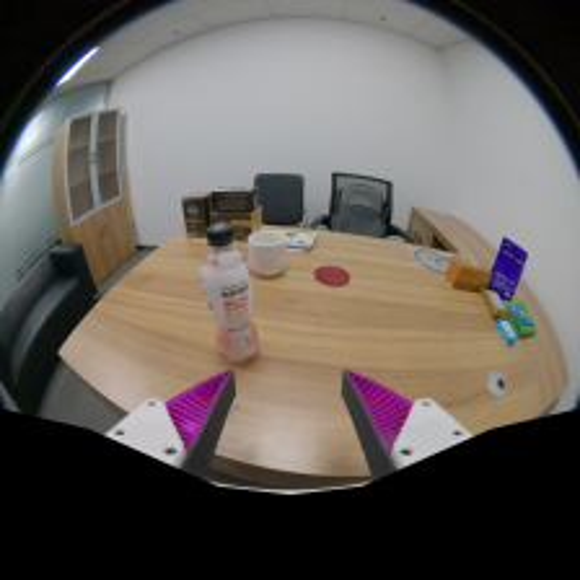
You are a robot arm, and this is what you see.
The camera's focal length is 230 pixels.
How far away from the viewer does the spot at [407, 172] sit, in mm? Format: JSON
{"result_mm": 1491}
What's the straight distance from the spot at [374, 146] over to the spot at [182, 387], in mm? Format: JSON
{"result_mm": 1902}
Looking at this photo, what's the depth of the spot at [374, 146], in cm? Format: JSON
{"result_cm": 143.4}
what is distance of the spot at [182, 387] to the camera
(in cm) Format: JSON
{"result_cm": 29.1}
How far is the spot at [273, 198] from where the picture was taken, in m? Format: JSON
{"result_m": 1.545}
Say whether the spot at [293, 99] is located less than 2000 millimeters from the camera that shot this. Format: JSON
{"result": true}
